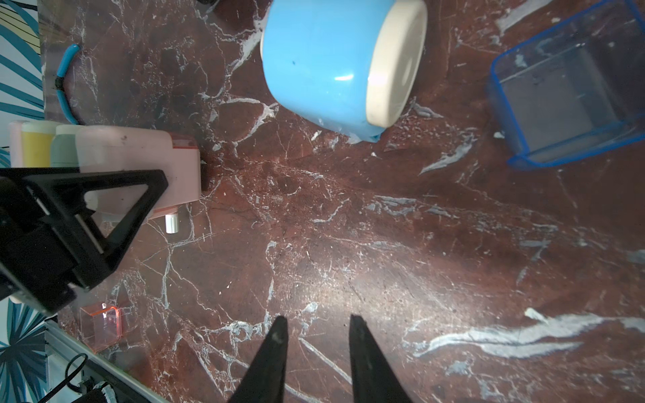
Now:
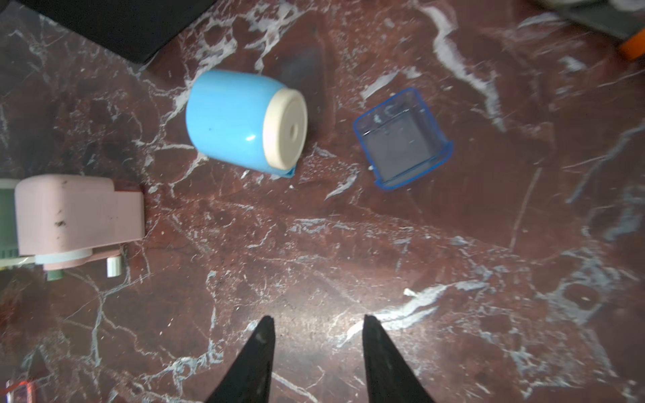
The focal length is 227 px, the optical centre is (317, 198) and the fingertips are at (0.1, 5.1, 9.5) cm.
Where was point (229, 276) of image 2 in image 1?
[291, 250]
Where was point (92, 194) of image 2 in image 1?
[150, 149]
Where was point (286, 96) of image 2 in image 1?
[411, 9]
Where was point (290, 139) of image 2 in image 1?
[400, 81]
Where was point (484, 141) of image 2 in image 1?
out of view
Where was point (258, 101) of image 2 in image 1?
[369, 16]
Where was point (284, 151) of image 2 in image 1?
[393, 98]
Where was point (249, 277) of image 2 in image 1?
[312, 254]
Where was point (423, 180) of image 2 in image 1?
[595, 158]
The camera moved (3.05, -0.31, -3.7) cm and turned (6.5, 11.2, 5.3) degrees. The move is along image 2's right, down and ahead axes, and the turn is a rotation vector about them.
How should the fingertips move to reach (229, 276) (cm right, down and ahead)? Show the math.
Match in image 1: (291, 250)
Lens distortion: small
Without the rotation = (291, 250) rotated by (-6.5, -11.2, -5.3) degrees = (249, 285)
Parallax in x = 249 - 229 = 20 px
Pixels from centre = 249 - 317 = -68 px
Depth = (focal length * move right - pixels from centre * move ahead) / parallax = (227 * 3.05 - (-68) * (-3.7)) / 20 = (692.35 - 251.6) / 20 = 440.75 / 20 = 22.0 cm
Right of the camera: about -8.5 cm
Down from the camera: about 7.0 cm
Offset = (right, down, depth) - fingertips = (-8.5, 7.0, 22.0) - (0.1, 5.1, 9.5) = (-8.6, 1.9, 12.5) cm
Would the fingertips close on that exact spot? no
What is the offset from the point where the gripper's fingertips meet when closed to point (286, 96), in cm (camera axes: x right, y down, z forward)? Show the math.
Match in image 1: (411, 9)
Lens distortion: small
Without the rotation = (411, 9) rotated by (-6.5, -11.2, -5.3) degrees = (343, 52)
Parallax in x = 343 - 286 = 57 px
Pixels from centre = 343 - 317 = 26 px
Depth = (focal length * move right - pixels from centre * move ahead) / parallax = (227 * 3.05 - 26 * (-3.7)) / 57 = (692.35 - (-96.2)) / 57 = 788.55 / 57 = 13.8 cm
Right of the camera: about -1.9 cm
Down from the camera: about -5.8 cm
Offset = (right, down, depth) - fingertips = (-1.9, -5.8, 13.8) - (0.1, 5.1, 9.5) = (-2.0, -10.9, 4.3) cm
Would the fingertips close on that exact spot? no
